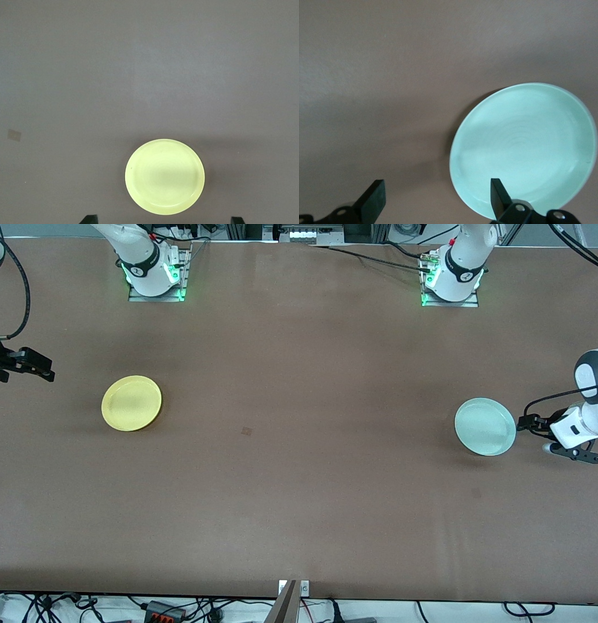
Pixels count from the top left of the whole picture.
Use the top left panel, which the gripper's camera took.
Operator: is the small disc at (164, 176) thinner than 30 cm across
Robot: yes
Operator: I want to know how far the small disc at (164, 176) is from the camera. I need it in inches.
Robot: 21.1 in
